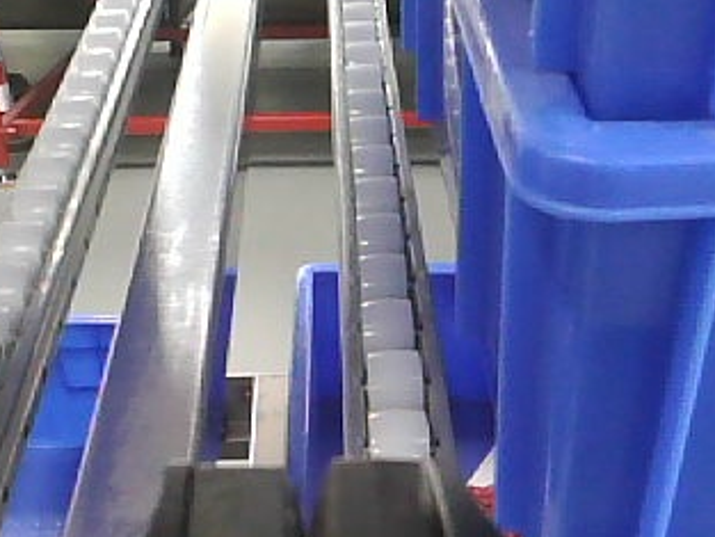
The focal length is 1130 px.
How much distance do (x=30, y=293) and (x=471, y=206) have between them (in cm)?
19.1

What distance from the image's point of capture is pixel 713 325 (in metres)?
0.271

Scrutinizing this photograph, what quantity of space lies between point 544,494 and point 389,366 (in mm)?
133

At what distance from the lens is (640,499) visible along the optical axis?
1.019 feet

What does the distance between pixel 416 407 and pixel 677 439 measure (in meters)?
0.150

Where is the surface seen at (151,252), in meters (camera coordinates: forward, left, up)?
(0.505, 0.093, 0.007)

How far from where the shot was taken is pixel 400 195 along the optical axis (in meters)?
0.597

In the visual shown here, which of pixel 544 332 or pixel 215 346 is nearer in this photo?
pixel 544 332

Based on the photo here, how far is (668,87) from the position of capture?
24.9 cm

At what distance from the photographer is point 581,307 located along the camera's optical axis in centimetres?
27.4

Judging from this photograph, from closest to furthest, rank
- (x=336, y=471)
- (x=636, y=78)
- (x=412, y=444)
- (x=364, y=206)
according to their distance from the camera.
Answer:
(x=336, y=471)
(x=636, y=78)
(x=412, y=444)
(x=364, y=206)

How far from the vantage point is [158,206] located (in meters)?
0.545

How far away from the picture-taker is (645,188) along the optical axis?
237 mm

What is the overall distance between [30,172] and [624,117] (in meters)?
0.399

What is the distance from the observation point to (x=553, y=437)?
0.305 meters

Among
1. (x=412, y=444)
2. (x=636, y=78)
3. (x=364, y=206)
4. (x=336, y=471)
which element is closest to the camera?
(x=336, y=471)

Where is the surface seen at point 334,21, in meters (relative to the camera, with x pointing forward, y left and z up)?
(0.822, 0.017, 0.182)

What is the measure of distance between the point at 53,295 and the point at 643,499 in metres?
0.276

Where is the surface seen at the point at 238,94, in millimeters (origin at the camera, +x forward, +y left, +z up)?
(654, 70, 102)

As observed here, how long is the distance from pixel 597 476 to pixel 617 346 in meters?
0.045

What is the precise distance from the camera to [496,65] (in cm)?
27.1

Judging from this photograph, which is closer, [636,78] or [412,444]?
[636,78]

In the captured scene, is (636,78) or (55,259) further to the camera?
(55,259)
